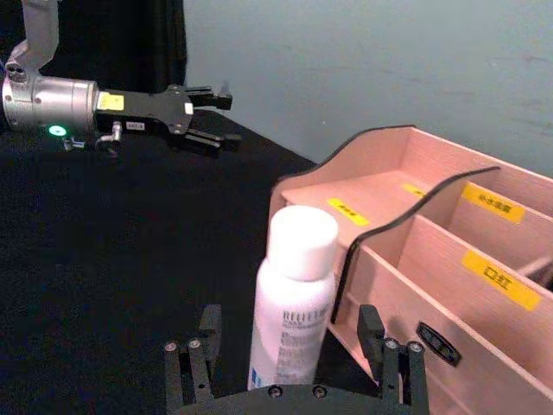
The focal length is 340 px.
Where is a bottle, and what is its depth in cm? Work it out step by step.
Position in the image: (294, 286)
Opposite edges: (256, 295), (333, 301)
Span in the image = √((333 − 256)² + (301 − 295)²) = 77 px
Physical span ≈ 4.2 cm
Distance from the camera = focal length × physical span / span in the image = 340 × 4.2 / 77 = 18.5 cm
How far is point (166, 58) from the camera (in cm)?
91.5
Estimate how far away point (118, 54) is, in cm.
86.0
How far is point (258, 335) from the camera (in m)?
0.200
